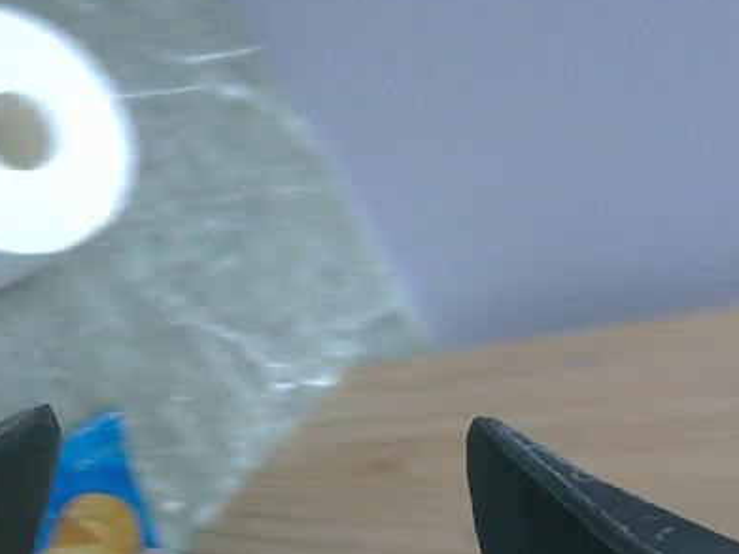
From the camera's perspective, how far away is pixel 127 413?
431mm

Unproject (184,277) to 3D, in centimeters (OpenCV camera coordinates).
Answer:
(-12.2, 0.0, 48.0)

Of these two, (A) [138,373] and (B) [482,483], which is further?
(A) [138,373]

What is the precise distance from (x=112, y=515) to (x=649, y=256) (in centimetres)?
37.6

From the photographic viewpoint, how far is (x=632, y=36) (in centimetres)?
43.8

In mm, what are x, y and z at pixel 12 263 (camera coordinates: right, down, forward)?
(-161, -6, 319)

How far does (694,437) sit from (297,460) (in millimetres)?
243

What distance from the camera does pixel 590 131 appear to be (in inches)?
19.05

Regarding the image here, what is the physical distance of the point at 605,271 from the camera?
53.4 centimetres

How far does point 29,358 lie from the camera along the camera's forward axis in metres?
0.395

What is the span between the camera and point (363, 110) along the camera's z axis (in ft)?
1.835

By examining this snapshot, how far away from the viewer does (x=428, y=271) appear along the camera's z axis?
620mm

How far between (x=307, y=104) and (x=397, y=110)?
8.0cm

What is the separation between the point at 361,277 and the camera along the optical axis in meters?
0.601

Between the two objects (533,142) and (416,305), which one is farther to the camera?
(416,305)

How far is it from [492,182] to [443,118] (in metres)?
0.057

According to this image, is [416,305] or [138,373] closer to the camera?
[138,373]

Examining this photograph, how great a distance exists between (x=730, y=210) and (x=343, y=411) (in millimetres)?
270

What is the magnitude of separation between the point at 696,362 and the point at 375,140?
291 millimetres

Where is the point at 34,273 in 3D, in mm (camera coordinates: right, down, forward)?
(-192, -3, 408)

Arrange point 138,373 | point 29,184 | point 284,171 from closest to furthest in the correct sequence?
point 29,184
point 138,373
point 284,171

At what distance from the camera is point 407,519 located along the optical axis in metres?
0.360

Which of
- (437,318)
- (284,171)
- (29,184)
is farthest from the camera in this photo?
(437,318)
